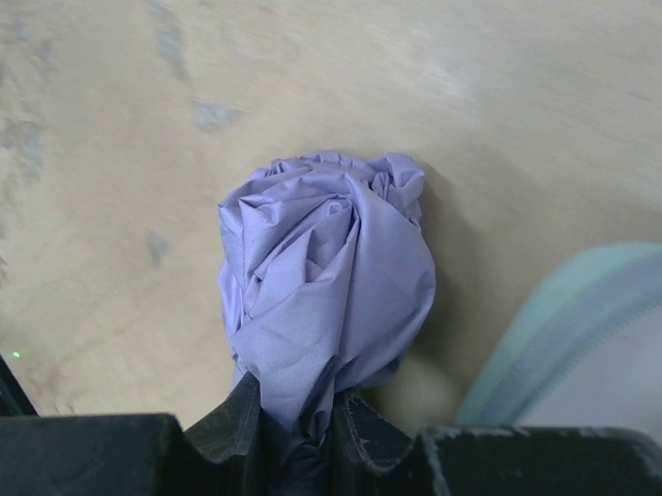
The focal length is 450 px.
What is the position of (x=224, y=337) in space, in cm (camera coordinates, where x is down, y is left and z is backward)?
(4.1, 4.9, -20.4)

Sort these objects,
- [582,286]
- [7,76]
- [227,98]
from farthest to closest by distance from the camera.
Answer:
[7,76]
[227,98]
[582,286]

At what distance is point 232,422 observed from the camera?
0.087 m

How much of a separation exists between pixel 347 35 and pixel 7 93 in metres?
0.215

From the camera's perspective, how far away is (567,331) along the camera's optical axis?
13.4 cm

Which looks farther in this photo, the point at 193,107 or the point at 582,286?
the point at 193,107

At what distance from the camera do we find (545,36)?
0.429 ft

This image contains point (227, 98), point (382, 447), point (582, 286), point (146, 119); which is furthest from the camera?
point (146, 119)

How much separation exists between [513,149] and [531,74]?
21 millimetres

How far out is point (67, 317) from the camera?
10.19 inches

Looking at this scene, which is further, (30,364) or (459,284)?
(30,364)

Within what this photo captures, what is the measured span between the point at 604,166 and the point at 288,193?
0.293 feet

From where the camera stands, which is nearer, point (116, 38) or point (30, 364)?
point (116, 38)

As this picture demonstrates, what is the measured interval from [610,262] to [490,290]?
3.4cm

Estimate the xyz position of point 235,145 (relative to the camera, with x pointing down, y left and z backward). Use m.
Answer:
(-0.043, 0.040, -0.185)

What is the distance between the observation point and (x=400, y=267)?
0.114 m

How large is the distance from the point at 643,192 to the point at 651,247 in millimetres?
15

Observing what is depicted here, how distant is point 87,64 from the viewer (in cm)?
21.7

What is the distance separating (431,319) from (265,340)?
0.259 ft

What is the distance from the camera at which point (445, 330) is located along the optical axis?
15.8 centimetres

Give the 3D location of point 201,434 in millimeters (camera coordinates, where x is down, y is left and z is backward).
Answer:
(34, 24, -81)

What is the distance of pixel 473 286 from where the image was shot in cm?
15.1

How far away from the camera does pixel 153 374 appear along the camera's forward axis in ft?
0.760
